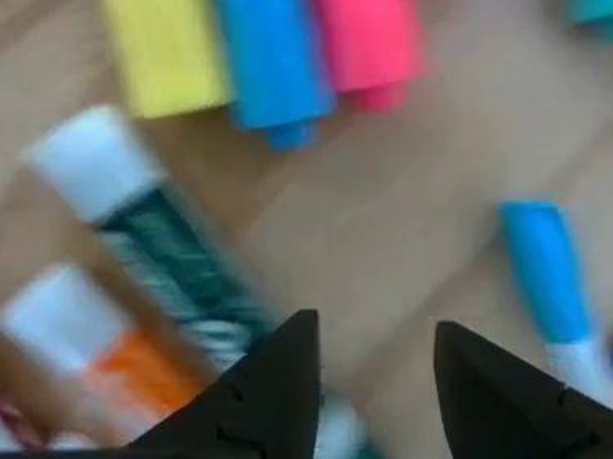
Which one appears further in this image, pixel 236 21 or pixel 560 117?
pixel 560 117

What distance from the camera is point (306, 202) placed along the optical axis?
12.4 cm

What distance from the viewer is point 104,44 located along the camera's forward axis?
10.8 centimetres

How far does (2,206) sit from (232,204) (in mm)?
49

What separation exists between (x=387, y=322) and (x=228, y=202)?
0.05 meters

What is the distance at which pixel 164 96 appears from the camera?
3.92 inches

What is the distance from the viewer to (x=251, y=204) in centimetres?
12.2

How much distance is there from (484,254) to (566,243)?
0.068ft

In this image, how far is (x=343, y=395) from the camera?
0.14 m

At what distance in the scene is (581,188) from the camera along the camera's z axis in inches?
5.14

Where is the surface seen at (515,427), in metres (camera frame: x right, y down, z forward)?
(0.028, 0.027, 0.068)

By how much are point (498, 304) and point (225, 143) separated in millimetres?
83

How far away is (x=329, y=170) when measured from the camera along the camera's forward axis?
12.2 centimetres

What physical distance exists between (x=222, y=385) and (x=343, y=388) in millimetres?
75

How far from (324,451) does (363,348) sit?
28 millimetres

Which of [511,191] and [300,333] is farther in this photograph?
[511,191]

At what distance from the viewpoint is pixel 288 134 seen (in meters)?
0.10

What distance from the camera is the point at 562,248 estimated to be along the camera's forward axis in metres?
0.12

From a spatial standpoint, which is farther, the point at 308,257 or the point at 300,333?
the point at 308,257

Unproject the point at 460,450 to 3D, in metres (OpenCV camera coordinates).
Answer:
(0.026, 0.038, 0.087)

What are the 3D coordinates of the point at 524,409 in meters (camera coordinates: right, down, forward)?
(0.029, 0.024, 0.066)
